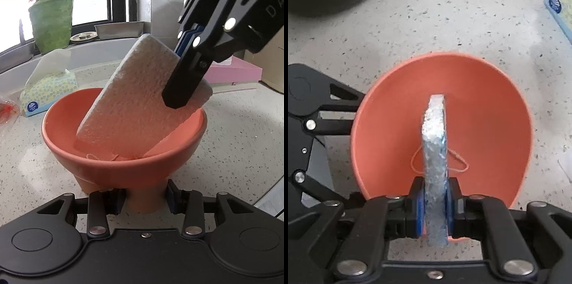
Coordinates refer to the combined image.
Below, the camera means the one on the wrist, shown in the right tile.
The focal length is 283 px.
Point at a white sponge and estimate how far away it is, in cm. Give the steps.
Pixel: (434, 144)
Opposite edges: (424, 171), (447, 170)
Size in the image = sqrt((447 - 424)^2 + (171 - 170)^2) = 23 px
Real size: about 1.0 cm
Distance = focal length * real size / size in the image = 283 * 1.0 / 23 = 12.3 cm
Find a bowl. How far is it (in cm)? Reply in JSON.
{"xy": [483, 114], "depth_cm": 23.7}
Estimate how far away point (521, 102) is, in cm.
21.5
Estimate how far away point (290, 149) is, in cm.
17.5
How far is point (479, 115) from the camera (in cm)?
23.9
